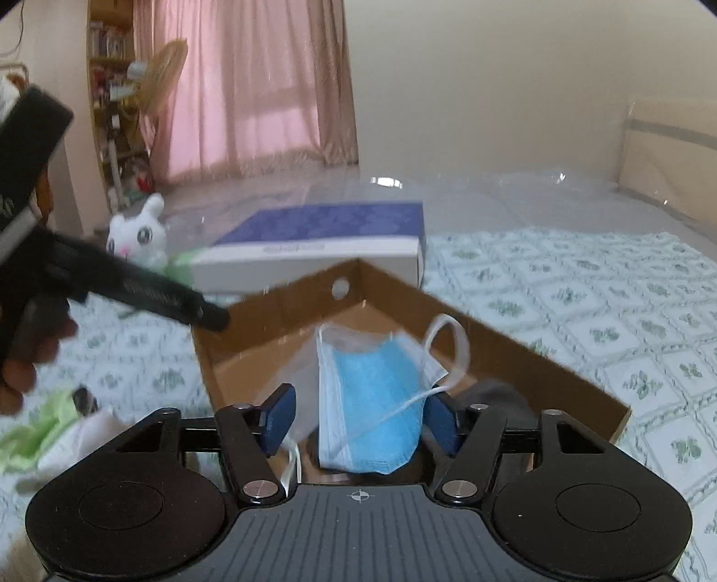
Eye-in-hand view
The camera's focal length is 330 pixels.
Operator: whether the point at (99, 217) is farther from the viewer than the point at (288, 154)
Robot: no
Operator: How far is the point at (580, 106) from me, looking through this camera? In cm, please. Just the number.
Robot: 106.0
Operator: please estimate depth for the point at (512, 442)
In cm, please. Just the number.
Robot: 7.8
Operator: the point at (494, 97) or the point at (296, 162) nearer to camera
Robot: point at (494, 97)
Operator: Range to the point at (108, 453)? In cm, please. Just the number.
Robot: 5.5
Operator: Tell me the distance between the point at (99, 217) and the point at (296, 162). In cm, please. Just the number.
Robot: 121.1
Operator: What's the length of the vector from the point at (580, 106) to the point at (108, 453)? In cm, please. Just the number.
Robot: 164.8
